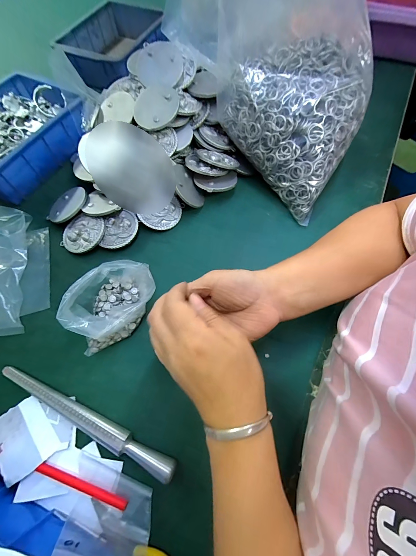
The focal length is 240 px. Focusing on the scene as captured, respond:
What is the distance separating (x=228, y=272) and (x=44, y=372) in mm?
269

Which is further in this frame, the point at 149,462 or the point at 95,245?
the point at 95,245

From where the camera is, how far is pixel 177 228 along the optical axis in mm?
400

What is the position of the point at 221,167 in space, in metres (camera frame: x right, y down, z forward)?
(0.022, -0.177, 0.382)

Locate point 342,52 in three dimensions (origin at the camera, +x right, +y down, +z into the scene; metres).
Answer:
(0.189, -0.315, 0.334)

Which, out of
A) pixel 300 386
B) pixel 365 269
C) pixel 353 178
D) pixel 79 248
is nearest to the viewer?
pixel 365 269

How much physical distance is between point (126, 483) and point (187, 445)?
0.229 feet

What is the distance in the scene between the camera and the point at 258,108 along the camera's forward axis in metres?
0.343

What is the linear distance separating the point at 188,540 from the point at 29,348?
28.5 cm

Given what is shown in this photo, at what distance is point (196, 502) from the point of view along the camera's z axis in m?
0.250

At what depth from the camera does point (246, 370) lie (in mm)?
179

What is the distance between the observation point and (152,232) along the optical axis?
0.392 meters

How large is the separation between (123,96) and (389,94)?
56.1 cm

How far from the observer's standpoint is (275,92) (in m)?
0.336

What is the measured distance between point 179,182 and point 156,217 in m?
0.067

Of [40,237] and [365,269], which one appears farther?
[40,237]

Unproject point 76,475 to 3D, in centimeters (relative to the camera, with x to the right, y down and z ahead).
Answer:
(-13.9, 20.9, 25.2)

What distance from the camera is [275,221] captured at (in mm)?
398

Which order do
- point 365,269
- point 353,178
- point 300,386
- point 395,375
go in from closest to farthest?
point 395,375, point 365,269, point 300,386, point 353,178

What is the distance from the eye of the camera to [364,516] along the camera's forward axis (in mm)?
140

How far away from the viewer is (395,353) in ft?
0.604

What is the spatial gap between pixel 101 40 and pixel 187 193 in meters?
0.574
